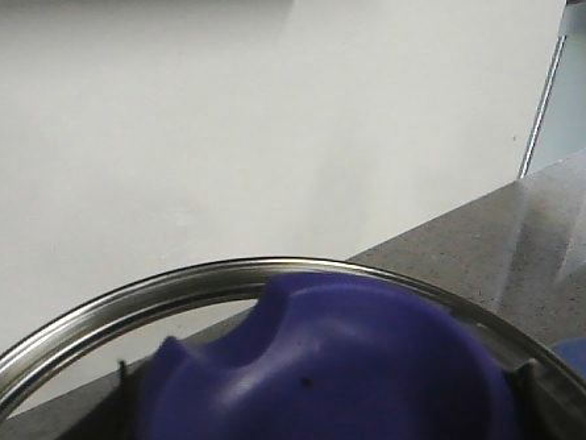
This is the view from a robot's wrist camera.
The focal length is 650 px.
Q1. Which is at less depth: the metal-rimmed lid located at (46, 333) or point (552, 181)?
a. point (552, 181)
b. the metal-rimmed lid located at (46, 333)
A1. b

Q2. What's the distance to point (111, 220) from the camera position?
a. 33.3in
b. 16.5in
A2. b

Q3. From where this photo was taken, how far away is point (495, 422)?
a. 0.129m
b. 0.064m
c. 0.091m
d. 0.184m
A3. c

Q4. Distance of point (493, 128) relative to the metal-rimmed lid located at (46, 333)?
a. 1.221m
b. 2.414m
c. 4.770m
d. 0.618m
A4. d

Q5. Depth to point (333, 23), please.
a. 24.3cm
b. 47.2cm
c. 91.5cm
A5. b

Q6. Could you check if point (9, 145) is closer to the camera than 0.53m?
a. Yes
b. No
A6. a

